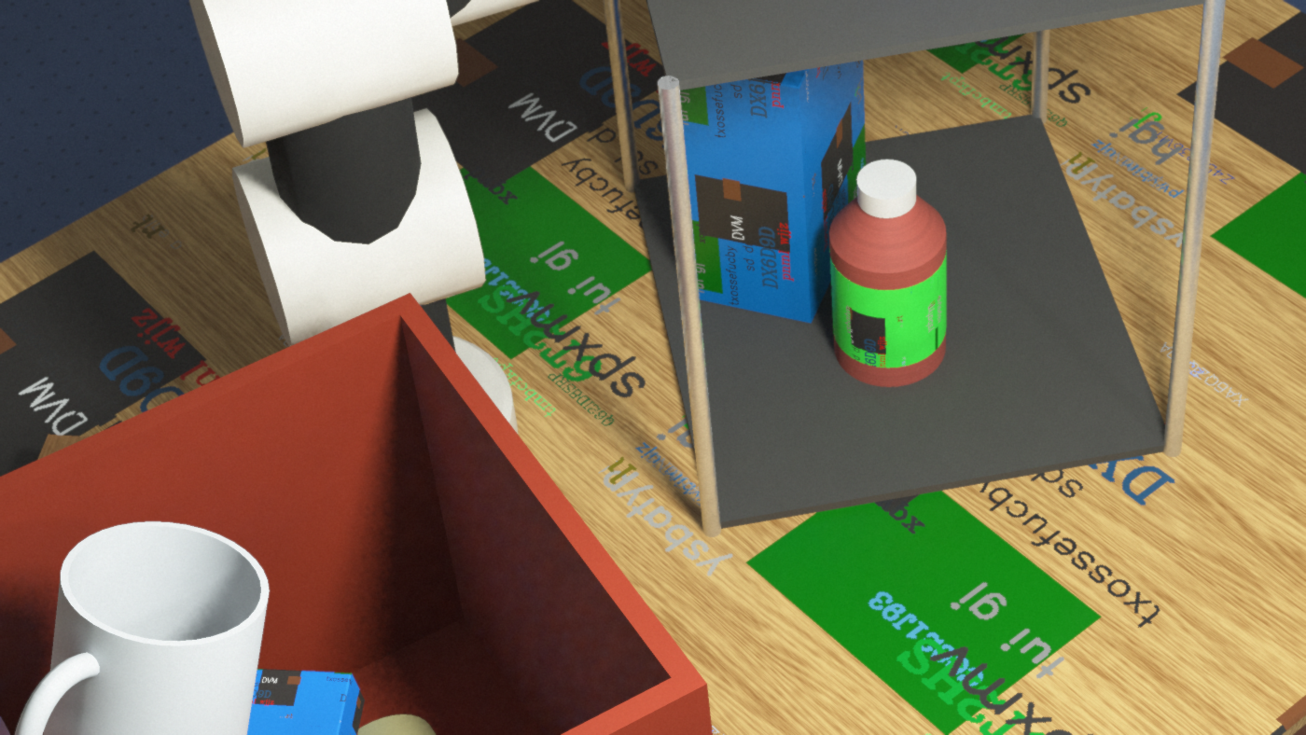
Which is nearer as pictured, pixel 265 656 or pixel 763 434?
pixel 265 656

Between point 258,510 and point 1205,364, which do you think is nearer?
point 258,510

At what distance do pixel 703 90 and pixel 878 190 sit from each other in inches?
4.07

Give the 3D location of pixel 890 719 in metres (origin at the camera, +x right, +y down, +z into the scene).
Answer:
(0.114, 0.169, 1.264)

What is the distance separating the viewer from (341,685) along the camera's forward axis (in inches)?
46.89

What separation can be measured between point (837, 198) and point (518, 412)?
21.0 centimetres

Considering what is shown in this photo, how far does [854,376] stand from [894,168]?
127 millimetres

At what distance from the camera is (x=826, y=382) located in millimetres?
1413

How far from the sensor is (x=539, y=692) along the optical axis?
1241 mm

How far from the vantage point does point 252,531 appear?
1.21 metres

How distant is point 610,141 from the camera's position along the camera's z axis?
1571mm

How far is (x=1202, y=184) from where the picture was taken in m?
1.23

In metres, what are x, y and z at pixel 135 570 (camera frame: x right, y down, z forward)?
(-0.211, 0.083, 1.073)

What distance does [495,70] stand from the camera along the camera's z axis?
1.62m

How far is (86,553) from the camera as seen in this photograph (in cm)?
104.7

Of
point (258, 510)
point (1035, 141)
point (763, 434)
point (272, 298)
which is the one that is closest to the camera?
point (258, 510)

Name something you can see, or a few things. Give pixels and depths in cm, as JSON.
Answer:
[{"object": "bottle", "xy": [888, 280], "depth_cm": 135.0}]

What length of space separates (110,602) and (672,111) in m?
0.32
